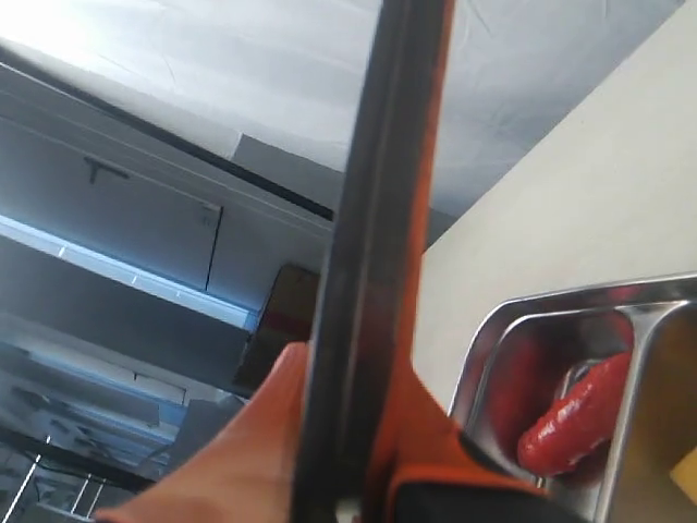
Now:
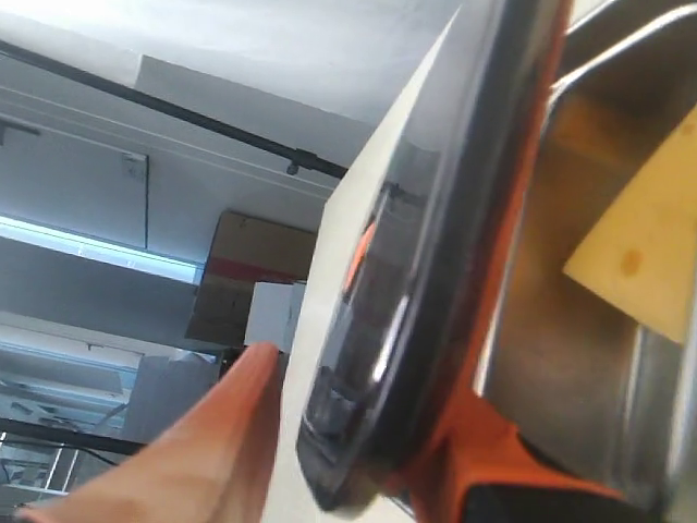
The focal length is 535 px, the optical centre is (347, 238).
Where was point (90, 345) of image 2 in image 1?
[136, 375]
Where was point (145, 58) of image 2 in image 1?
[244, 137]
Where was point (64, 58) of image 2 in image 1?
[175, 129]
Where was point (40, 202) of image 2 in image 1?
[117, 237]
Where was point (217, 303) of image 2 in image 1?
[267, 353]
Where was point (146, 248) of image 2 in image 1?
[205, 290]
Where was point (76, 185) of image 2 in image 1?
[153, 226]
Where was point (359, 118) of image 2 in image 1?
[438, 209]
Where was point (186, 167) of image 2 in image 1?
[256, 221]
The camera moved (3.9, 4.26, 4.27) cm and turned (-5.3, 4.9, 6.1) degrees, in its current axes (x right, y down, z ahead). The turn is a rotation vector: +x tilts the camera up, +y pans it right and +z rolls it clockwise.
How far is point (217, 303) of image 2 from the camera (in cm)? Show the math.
Match in image 1: (267, 353)
Lens distortion: small
Without the rotation = (267, 353) rotated by (5.3, -4.9, -6.1) degrees = (231, 314)
Parallax in x = 231 - 217 = 14 px
Pixels from centre = 231 - 347 = -116 px
Depth = (focal length * move right - pixels from centre * move ahead) / parallax = (535 * 3.9 - (-116) * 4.27) / 14 = (2086.5 - (-495.32)) / 14 = 2581.82 / 14 = 184.4 cm
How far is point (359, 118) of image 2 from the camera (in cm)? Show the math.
Match in image 1: (438, 209)
Lens distortion: small
Without the rotation = (438, 209) rotated by (5.3, -4.9, -6.1) degrees = (386, 152)
Parallax in y = 152 - 118 = 34 px
Pixels from centre = 152 - 238 = -86 px
Depth = (focal length * move down - pixels from centre * move ahead) / parallax = (535 * 4.26 - (-86) * 4.27) / 34 = (2279.1 - (-367.22)) / 34 = 2646.32 / 34 = 77.8 cm
